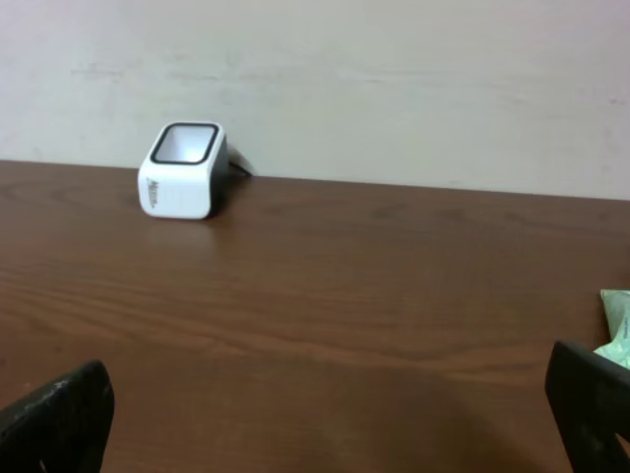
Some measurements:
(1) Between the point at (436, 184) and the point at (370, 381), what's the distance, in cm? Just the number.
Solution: 34.7
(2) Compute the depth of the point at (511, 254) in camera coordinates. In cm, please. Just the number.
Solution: 44.4
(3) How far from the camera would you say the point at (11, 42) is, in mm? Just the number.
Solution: 582
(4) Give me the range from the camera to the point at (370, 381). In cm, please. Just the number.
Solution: 30.3
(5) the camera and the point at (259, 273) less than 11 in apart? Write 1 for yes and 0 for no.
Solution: 0
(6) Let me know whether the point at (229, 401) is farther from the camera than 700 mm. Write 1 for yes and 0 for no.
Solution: 0
